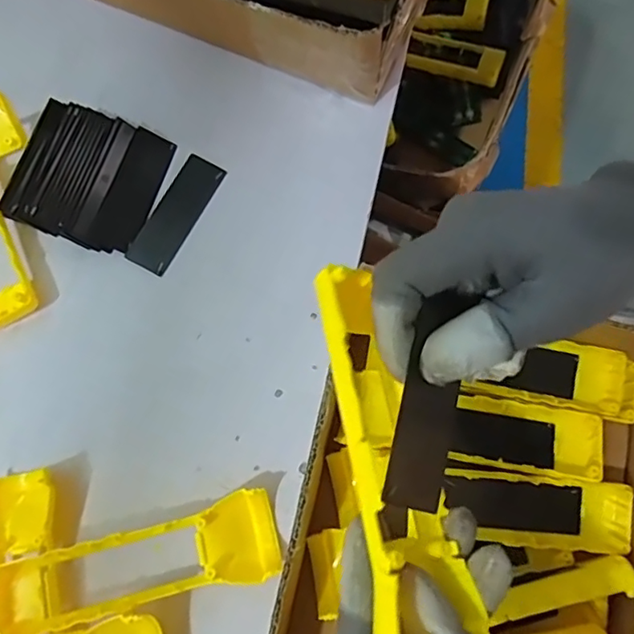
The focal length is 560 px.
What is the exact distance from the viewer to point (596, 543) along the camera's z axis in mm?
352

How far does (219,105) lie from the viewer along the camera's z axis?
44.1cm

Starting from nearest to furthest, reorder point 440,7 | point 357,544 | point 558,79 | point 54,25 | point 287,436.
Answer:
1. point 357,544
2. point 287,436
3. point 54,25
4. point 440,7
5. point 558,79

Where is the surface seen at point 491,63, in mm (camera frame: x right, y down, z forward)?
(195, -282, 629)

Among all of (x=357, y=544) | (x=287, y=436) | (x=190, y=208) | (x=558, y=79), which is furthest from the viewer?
(x=558, y=79)

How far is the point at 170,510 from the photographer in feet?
1.179

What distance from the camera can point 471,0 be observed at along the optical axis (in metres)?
0.661

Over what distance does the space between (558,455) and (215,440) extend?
0.726ft

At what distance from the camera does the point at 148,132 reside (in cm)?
42.0

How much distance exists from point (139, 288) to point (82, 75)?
7.48 inches

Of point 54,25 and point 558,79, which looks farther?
point 558,79

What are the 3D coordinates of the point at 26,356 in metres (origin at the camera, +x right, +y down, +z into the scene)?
(-0.200, 0.027, 0.388)

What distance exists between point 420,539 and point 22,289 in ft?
0.987

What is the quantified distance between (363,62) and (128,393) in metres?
0.275

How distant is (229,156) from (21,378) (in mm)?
216

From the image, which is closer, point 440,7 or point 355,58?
point 355,58

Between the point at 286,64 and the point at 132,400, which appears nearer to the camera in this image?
the point at 132,400

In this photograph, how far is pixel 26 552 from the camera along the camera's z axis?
350mm

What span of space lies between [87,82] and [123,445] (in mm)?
284

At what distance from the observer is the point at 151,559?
0.355 metres

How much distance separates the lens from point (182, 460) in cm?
36.7

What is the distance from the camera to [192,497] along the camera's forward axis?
1.187ft

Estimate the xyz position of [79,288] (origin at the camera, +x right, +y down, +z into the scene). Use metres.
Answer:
(-0.167, -0.020, 0.397)
